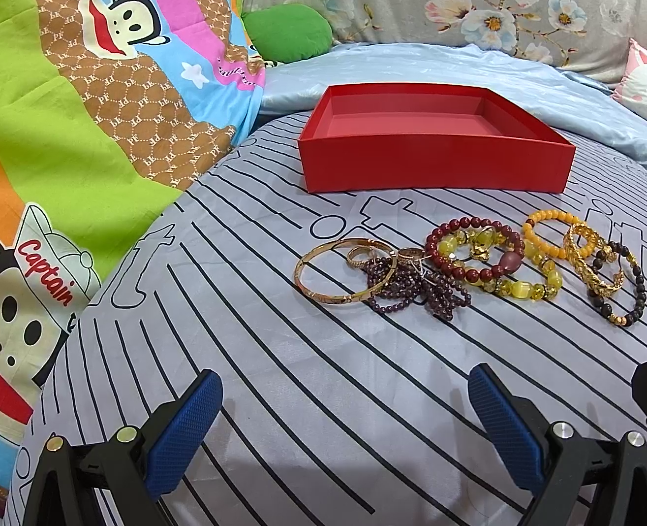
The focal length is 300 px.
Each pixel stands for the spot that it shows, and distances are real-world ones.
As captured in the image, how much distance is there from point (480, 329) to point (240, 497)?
0.462 ft

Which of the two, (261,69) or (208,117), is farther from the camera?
(261,69)

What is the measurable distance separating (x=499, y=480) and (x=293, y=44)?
3.705 ft

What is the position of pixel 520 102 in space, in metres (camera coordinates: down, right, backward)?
(-0.259, 0.302, -0.354)

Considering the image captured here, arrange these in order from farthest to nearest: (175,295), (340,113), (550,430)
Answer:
1. (340,113)
2. (175,295)
3. (550,430)

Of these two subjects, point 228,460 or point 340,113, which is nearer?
point 228,460

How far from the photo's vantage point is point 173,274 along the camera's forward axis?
8.02 inches

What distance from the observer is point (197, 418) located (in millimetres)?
91

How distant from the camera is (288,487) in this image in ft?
0.323

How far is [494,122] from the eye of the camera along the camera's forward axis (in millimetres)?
343

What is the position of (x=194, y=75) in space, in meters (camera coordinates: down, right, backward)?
(-0.316, -0.221, -0.405)

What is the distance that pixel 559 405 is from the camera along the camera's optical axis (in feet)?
0.325

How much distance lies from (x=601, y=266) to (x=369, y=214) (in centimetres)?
17.6

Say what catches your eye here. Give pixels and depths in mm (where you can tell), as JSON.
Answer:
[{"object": "dark brown bead bracelet", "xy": [623, 285]}, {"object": "empty red box", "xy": [434, 157], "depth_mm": 216}, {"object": "gold bangle", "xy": [338, 276]}, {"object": "cartoon-monkey blanket", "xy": [47, 157]}, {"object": "dark red bead bracelet", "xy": [471, 251]}, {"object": "purple bead strand", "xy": [416, 290]}]

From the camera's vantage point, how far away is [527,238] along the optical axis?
178 mm

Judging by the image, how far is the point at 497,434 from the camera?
7.5cm

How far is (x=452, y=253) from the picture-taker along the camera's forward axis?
7.06 inches

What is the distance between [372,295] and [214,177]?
241 mm
